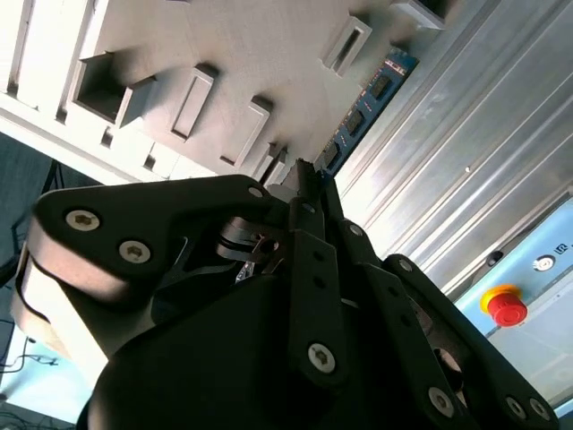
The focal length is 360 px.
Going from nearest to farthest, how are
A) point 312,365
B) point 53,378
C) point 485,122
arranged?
1. point 312,365
2. point 485,122
3. point 53,378

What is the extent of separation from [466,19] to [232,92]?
6.82 inches

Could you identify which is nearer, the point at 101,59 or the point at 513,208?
the point at 101,59

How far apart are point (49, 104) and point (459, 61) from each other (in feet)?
1.064

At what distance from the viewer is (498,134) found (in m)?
0.284

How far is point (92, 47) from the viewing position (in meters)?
0.264

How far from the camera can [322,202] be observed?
145 mm

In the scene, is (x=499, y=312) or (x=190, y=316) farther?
(x=499, y=312)

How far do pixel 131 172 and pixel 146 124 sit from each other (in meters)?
0.054

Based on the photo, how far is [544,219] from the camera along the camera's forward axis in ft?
0.955

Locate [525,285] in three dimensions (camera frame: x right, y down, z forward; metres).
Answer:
(0.213, 0.065, 0.311)

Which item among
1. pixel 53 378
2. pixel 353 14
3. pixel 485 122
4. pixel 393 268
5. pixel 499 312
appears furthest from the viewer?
pixel 53 378

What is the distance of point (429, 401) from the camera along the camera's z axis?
0.067 metres

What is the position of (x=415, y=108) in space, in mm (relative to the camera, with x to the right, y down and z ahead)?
(102, -81, 276)

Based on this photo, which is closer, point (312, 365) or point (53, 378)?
point (312, 365)

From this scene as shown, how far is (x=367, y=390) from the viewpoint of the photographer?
0.239 ft

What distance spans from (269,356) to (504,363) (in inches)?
2.72

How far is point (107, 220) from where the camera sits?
0.079m

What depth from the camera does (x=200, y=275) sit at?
10.6 centimetres

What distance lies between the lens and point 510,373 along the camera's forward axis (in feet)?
0.306

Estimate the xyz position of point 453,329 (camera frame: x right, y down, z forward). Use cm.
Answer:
(4.9, 3.4, 10.2)

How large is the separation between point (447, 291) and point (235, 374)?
0.357m

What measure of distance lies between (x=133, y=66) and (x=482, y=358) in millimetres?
280
